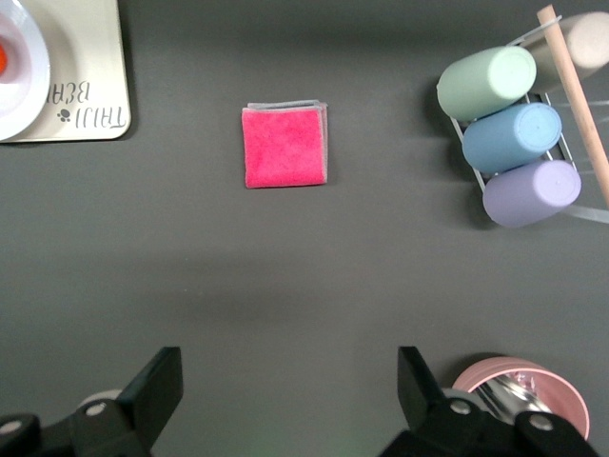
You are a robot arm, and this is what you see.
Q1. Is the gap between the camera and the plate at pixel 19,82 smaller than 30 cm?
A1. no

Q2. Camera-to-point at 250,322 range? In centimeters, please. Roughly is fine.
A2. 61

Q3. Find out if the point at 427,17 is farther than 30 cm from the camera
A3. yes

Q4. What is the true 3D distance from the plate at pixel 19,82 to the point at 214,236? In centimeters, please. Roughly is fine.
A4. 37

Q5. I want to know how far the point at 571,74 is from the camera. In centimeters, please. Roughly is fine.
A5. 36

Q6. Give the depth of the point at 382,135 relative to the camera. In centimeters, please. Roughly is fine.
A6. 54

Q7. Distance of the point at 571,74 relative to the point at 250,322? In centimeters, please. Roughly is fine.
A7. 53

